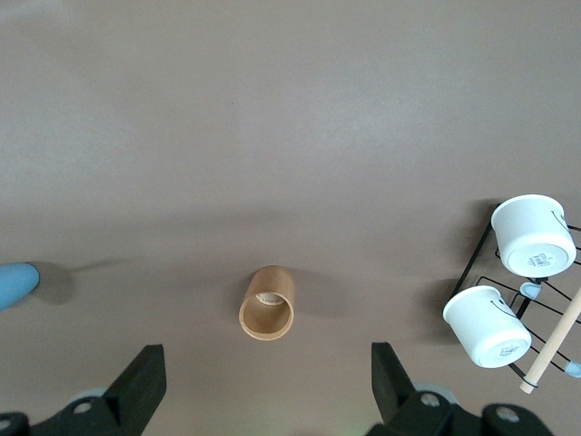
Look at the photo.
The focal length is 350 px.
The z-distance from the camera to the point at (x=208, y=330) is 666 millimeters.
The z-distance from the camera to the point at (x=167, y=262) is 645 millimeters.
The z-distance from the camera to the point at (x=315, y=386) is 680 millimeters.
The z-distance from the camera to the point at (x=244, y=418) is 697 millimeters.
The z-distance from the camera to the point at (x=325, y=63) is 577 millimeters.
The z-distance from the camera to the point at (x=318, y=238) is 629 millimeters.
